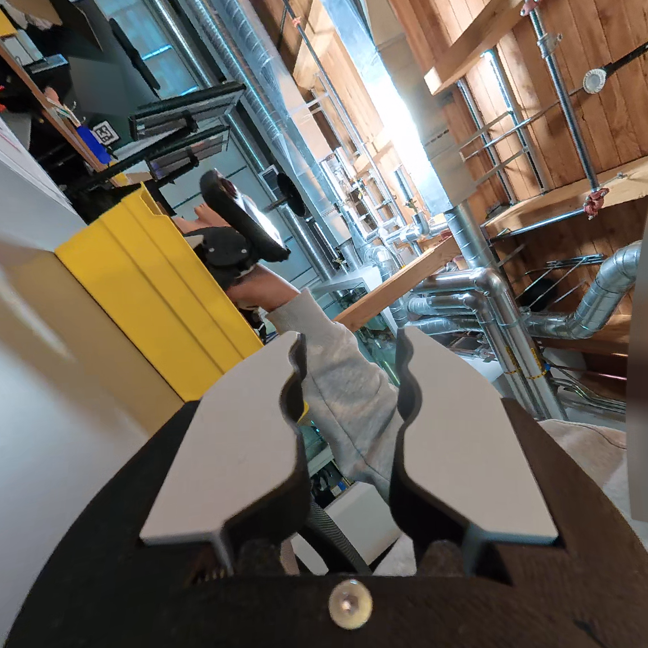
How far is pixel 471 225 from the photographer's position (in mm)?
2871

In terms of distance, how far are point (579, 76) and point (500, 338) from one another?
1.82 metres

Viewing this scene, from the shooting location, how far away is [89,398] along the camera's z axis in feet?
0.74

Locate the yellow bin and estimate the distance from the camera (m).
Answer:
[148,285], 0.378 m

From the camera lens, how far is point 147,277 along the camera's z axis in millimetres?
378

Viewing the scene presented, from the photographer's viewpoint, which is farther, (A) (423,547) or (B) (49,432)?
(B) (49,432)

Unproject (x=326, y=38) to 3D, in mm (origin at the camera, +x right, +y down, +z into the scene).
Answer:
(70, -2947, 4136)

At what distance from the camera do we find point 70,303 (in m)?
0.31

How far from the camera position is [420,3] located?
3100 millimetres

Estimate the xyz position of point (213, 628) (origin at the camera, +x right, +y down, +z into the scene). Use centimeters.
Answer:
(-1.4, 4.0, 4.5)

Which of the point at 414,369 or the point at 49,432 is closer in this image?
the point at 414,369

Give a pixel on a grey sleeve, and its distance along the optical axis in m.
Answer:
(345,388), 0.490 m

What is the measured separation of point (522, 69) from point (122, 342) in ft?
10.97

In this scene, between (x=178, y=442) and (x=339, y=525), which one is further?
(x=339, y=525)

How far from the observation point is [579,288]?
3139 mm

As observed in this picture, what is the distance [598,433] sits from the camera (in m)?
0.36

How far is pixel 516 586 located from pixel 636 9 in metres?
3.04

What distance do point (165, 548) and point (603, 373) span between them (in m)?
3.88

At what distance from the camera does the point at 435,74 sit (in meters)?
2.83
